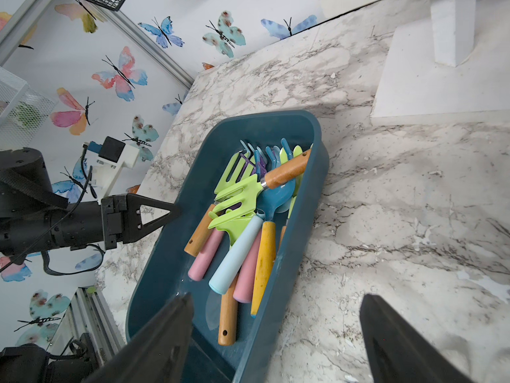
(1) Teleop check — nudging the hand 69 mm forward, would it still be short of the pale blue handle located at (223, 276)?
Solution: Yes
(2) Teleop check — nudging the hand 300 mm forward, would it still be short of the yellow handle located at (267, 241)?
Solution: No
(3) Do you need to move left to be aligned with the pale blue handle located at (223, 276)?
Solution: Yes
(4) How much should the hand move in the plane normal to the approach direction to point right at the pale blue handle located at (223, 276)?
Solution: Left: 58 mm and down: 127 mm
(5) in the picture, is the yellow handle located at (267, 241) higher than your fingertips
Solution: Yes
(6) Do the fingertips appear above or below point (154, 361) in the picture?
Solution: Above
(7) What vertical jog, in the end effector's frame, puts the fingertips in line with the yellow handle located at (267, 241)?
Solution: Down: 88 mm
